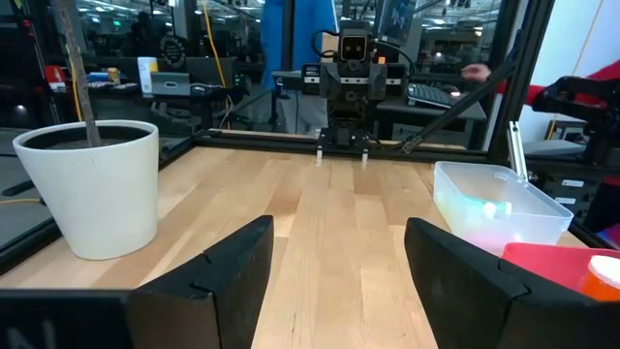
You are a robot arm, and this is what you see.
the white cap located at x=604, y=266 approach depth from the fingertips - 0.143 m
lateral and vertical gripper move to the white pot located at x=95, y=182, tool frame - 0.234 m to the left, 0.058 m down
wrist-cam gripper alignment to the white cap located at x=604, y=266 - 0.255 m to the right, 0.117 m down
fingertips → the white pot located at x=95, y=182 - 0.313 m
